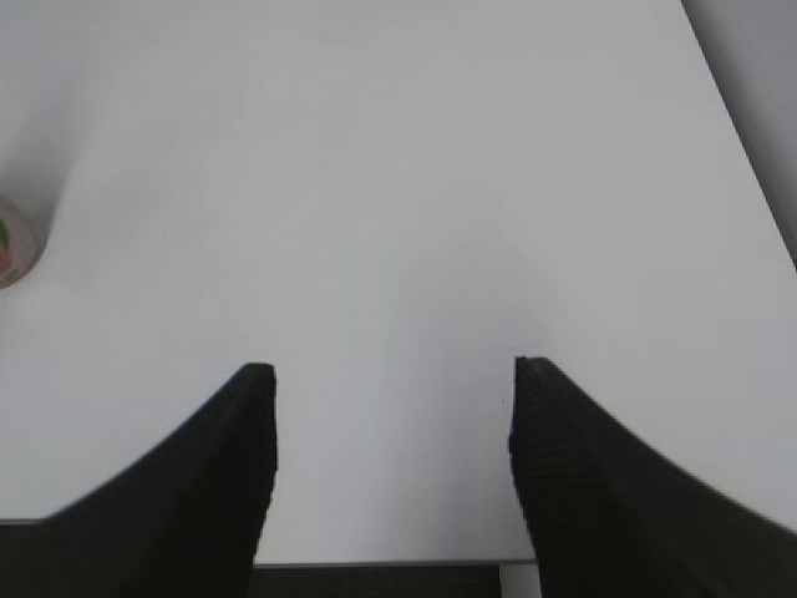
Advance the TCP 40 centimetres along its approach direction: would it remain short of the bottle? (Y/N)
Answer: N
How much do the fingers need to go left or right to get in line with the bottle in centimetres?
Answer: left 24.7 centimetres
